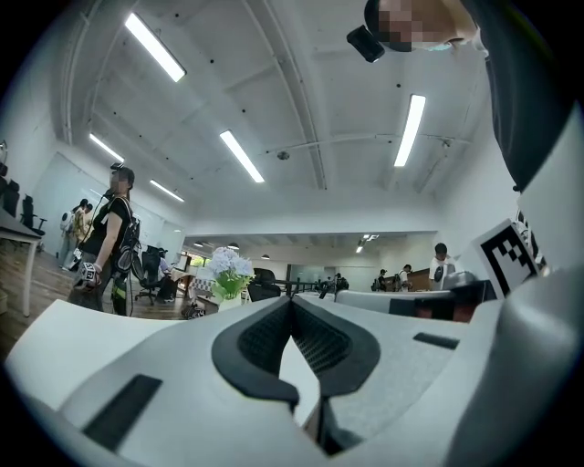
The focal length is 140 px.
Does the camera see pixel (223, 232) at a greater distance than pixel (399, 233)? yes
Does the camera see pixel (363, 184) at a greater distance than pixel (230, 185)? no
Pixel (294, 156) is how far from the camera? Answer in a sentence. The range from the camera to pixel (294, 156) is 2.90 metres.
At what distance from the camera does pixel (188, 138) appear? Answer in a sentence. In camera coordinates, pixel (188, 138) has a depth of 2.43 metres.
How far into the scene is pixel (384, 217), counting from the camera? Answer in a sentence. Judging by eye, pixel (384, 217) is 2.86 metres from the camera.
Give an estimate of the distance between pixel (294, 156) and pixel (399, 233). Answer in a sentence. The distance from pixel (294, 156) to pixel (399, 233) is 3.03 metres.
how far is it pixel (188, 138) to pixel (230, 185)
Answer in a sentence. Taking depth into account, pixel (188, 138) and pixel (230, 185) are 1.89 metres apart.
